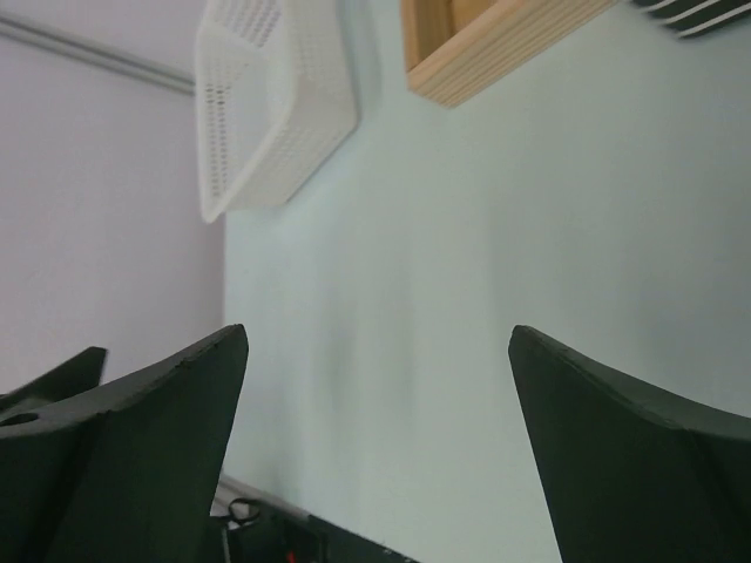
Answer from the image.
> What is the separation between the fingertips and the striped cloth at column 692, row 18? Use a full sentence.
The Euclidean distance from the gripper fingertips to the striped cloth is 25.0cm.
